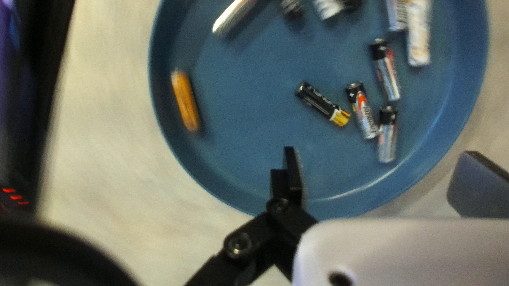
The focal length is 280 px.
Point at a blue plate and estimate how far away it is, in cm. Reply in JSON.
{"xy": [248, 67], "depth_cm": 22.9}
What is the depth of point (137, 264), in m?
0.323
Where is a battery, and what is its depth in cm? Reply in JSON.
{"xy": [356, 91], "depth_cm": 22.6}
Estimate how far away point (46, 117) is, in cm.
25.3
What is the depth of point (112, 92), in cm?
24.2
